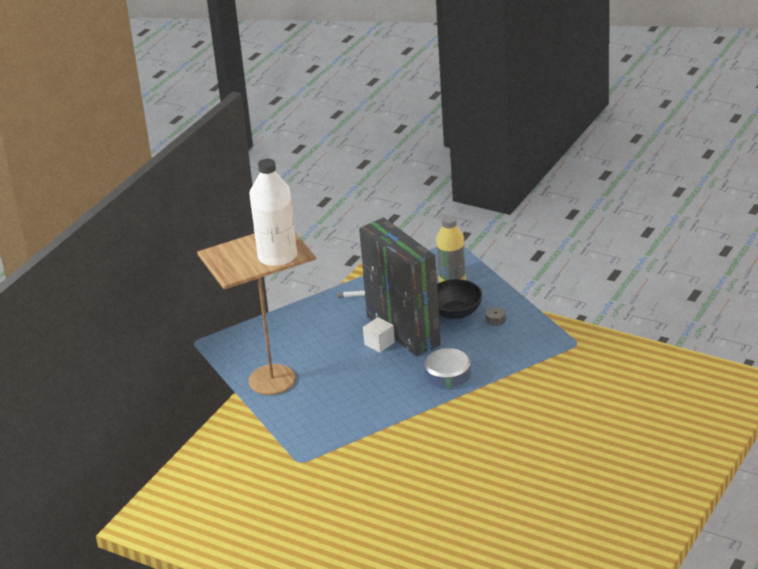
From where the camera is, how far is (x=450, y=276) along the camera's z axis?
3595mm

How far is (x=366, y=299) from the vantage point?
3.515 meters

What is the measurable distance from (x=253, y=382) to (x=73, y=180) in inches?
72.68

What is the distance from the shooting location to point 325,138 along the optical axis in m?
5.968

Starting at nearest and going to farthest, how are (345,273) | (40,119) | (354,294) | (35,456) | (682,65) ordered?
(35,456) < (354,294) < (40,119) < (345,273) < (682,65)

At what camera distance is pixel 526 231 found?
17.849 feet

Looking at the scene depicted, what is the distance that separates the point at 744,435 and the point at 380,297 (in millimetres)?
733

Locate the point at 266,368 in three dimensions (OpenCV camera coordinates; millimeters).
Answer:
(-211, 158, 3417)

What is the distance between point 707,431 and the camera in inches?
125.92

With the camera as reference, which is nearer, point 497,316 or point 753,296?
point 497,316

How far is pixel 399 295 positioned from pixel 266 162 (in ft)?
1.382

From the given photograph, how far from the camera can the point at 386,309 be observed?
3458mm

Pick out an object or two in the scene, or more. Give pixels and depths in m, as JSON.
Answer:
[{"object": "bowl", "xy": [458, 298], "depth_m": 3.562}, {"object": "gear", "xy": [495, 316], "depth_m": 3.486}]

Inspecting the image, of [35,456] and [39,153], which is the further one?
[39,153]

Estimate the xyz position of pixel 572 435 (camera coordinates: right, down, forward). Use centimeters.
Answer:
(34.2, 26.6, 321.4)

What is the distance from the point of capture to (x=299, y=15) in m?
6.674

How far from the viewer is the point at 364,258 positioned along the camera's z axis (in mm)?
3456

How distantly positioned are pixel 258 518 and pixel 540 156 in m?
2.733
